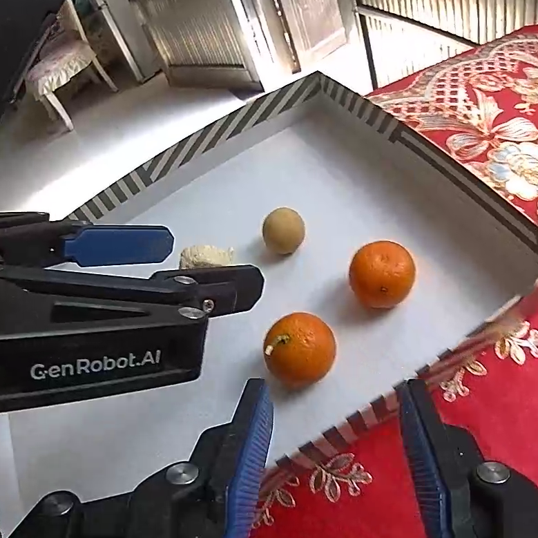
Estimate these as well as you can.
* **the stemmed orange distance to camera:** 7 inches
